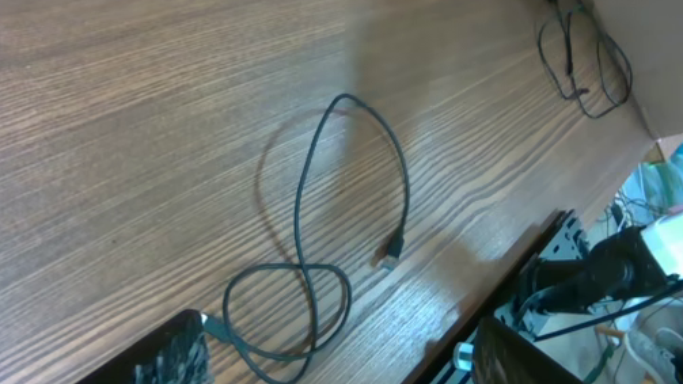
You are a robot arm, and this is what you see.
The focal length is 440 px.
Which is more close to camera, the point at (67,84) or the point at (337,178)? the point at (67,84)
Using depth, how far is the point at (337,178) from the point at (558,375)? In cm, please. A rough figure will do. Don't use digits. thirty-seven centimetres
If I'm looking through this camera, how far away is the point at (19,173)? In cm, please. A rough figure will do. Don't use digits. thirty centimetres
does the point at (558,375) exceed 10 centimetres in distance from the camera nope
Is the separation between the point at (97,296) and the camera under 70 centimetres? yep
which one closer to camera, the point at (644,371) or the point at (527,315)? the point at (527,315)
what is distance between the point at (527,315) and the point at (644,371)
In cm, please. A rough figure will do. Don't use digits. one hundred eighty-five centimetres
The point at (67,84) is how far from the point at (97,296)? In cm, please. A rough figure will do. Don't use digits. sixteen centimetres
